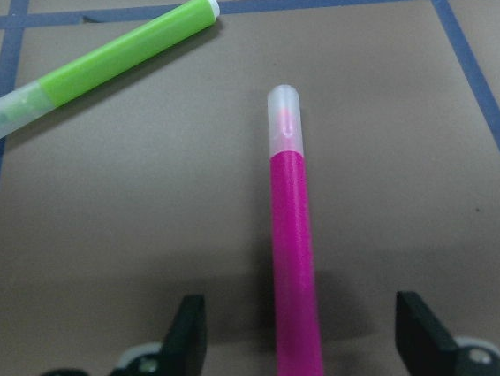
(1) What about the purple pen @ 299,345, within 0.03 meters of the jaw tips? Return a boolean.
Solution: true
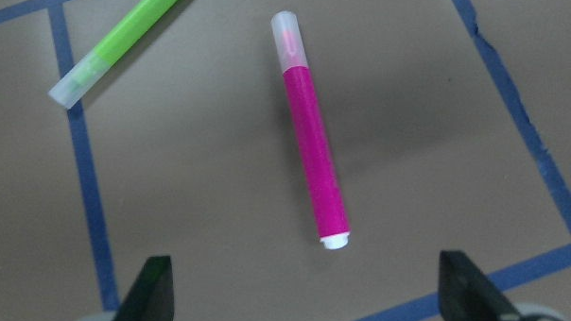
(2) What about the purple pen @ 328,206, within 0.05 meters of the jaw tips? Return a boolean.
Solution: false
